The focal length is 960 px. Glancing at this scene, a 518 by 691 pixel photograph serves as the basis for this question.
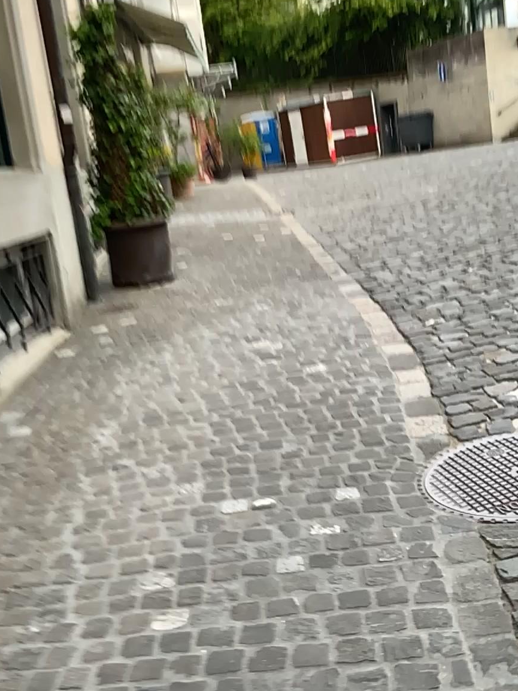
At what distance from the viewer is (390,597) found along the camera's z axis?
2586 mm

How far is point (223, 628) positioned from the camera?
2.54 m

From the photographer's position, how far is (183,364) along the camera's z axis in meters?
5.01

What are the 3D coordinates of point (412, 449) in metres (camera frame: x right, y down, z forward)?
(0.58, 0.39, 3.60)

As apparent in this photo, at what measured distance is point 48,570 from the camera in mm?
2978

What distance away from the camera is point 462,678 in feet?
7.27

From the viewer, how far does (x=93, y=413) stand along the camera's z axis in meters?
4.41

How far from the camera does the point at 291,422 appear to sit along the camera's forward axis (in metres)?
4.01

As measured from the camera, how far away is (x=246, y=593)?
8.84ft

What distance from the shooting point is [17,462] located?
3.91 meters
